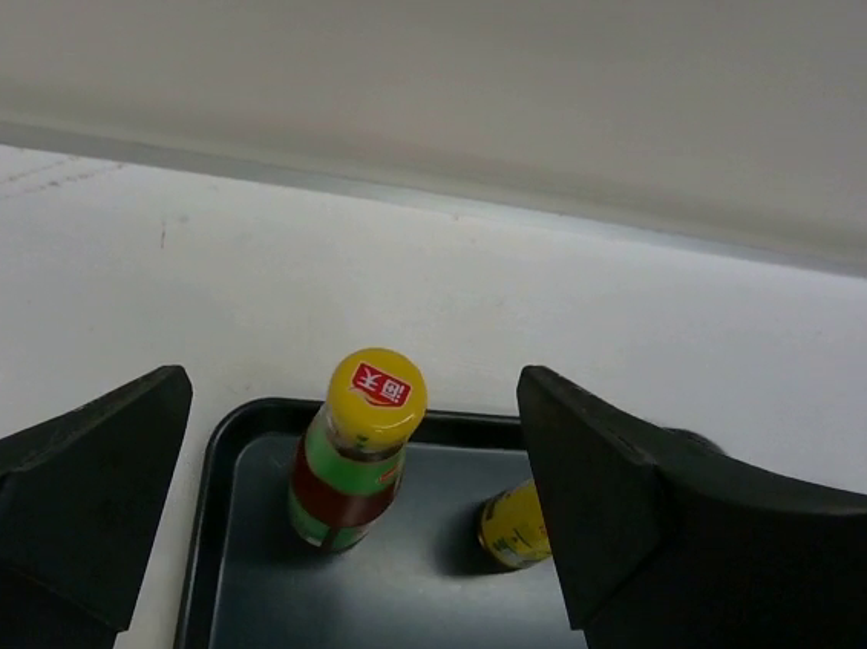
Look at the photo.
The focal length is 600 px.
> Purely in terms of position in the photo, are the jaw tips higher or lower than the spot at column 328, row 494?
higher
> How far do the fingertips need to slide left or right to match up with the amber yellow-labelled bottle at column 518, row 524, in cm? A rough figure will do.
right: 8 cm
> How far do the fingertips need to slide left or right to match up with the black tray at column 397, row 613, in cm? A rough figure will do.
right: 2 cm
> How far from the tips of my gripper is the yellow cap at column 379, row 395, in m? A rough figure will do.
0.05 m
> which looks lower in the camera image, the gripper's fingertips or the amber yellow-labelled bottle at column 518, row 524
the amber yellow-labelled bottle at column 518, row 524
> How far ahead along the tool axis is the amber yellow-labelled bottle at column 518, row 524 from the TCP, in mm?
30 mm
